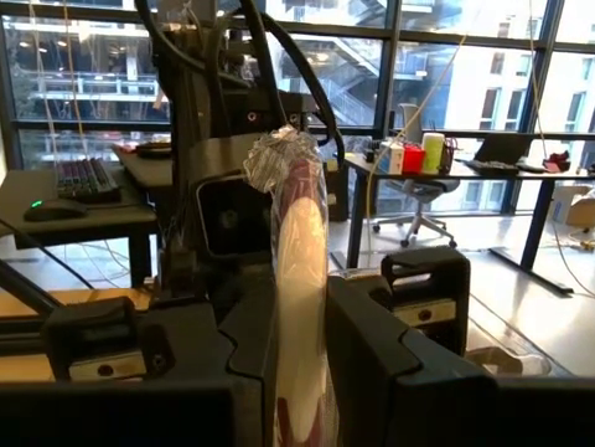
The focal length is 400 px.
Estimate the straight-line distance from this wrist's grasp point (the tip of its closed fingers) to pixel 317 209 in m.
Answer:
0.023

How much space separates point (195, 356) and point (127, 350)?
113 millimetres

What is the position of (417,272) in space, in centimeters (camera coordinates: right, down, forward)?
(5.3, 2.2, 18.5)

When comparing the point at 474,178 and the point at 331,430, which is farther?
the point at 474,178

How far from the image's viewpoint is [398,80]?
3.694 metres

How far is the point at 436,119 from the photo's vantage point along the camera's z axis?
154.28 inches

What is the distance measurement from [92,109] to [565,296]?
377.0 cm

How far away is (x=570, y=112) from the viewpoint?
4214 millimetres

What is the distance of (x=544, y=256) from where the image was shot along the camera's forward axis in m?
3.616

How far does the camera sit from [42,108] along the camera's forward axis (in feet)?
9.582

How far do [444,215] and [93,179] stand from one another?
12.680ft

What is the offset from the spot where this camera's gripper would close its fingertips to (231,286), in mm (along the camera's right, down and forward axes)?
(-32, 9, 68)

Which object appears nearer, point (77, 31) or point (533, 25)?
point (77, 31)

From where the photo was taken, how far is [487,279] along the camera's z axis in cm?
317.6

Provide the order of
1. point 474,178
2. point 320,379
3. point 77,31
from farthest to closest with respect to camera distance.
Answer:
point 77,31 > point 474,178 > point 320,379

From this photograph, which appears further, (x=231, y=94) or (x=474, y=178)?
(x=474, y=178)

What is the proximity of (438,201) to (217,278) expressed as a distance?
436.5cm

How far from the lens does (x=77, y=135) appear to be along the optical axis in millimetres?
3046

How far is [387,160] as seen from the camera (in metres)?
2.494

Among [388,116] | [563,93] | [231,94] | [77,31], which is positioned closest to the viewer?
[231,94]

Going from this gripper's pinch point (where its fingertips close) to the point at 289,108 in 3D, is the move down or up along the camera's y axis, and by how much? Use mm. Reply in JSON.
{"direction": "up", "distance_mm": 91}

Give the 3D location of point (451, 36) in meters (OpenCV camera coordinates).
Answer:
(1.370, -1.666, 3.682)

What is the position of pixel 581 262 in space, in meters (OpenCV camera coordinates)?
(2.385, 0.329, 3.550)

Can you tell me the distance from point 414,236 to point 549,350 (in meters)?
1.564

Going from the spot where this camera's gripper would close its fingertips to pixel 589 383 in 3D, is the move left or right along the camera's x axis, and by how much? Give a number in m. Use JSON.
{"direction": "right", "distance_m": 0.023}

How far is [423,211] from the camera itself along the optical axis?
4151mm

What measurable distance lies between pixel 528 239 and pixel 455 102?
1.435 m
